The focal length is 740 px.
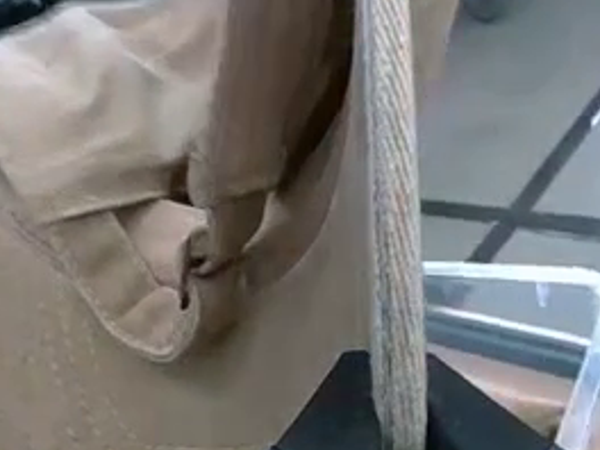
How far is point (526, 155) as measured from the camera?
2.21 meters

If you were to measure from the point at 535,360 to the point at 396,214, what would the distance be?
1.586 ft

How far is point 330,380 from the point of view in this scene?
0.09 m

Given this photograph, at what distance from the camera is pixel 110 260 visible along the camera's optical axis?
0.623 ft

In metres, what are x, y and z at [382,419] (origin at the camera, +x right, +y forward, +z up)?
(0.009, 0.081, -0.022)

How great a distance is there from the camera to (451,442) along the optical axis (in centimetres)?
7.6

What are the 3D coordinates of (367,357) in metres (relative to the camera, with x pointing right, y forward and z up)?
(0.009, 0.100, -0.018)

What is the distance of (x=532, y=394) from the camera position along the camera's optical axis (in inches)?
20.46

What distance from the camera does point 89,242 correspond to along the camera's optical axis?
0.19 metres

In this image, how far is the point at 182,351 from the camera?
0.18 meters

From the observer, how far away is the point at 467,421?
0.08 metres

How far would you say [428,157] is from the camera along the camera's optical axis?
8.048ft

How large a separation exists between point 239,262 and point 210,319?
0.050 ft

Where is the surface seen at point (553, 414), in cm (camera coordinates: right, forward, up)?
(17.5, 49.6, -13.1)
